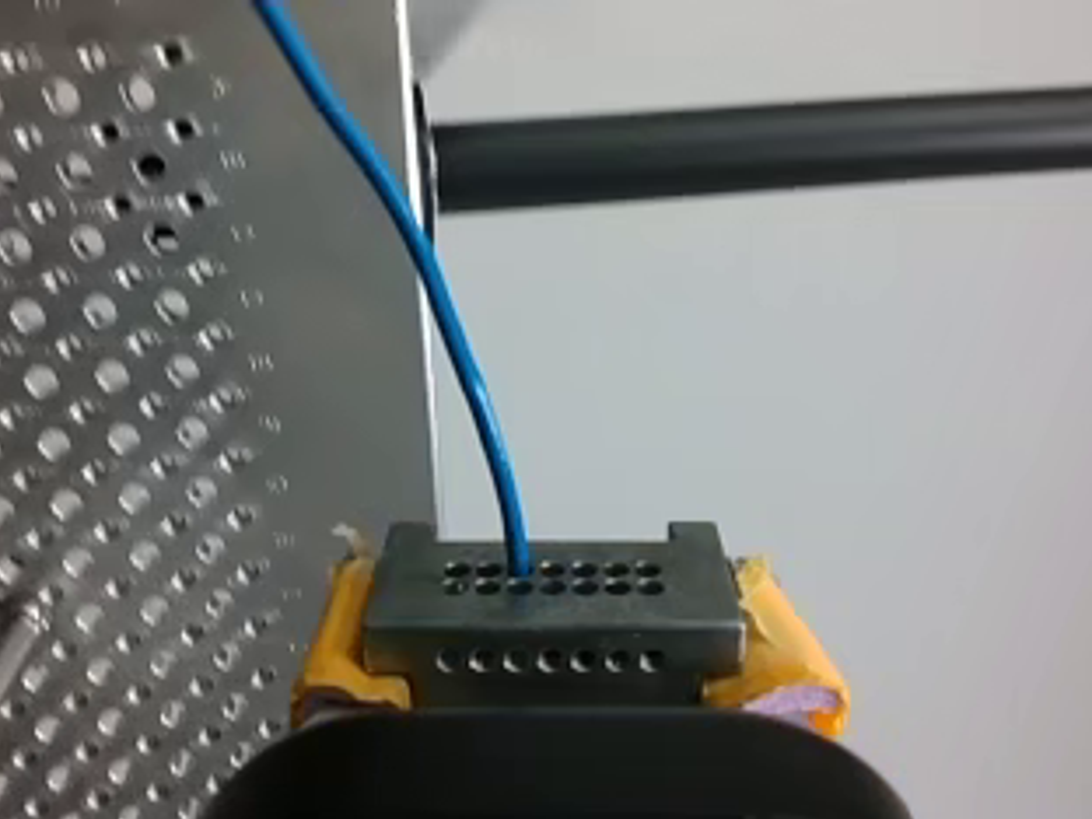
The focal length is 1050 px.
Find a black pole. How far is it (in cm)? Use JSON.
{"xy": [694, 152], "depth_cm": 34.7}
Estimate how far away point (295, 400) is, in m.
0.33
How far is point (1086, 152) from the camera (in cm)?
36.8
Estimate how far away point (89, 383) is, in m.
0.31
